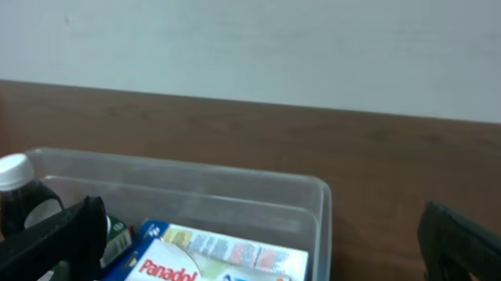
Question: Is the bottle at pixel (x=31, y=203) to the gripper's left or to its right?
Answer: left

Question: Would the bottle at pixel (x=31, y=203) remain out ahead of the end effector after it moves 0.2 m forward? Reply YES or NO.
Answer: NO

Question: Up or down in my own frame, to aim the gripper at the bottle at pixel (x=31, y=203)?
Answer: down

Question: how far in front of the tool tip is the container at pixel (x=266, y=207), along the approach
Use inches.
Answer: 6.1 in

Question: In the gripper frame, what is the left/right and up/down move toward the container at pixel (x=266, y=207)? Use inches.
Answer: right: 0.1 in, down: 5.2 in

